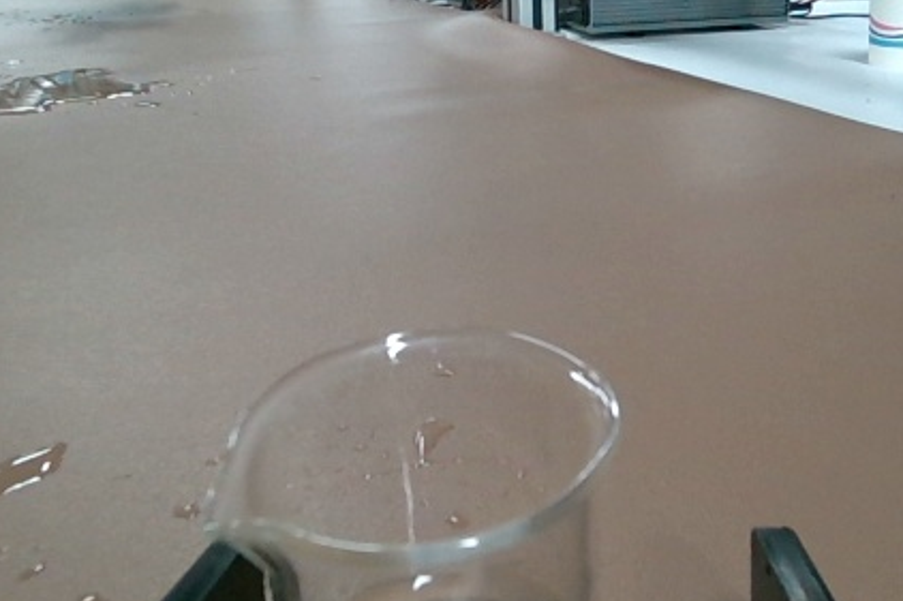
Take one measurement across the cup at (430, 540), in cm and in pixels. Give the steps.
Real size ≈ 7.1 cm
Edges: (225, 540), (587, 540)
Size in pixels = 587 − 225 = 362 px
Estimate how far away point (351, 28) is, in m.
0.889
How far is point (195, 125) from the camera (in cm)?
51.2
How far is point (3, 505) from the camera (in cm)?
18.6
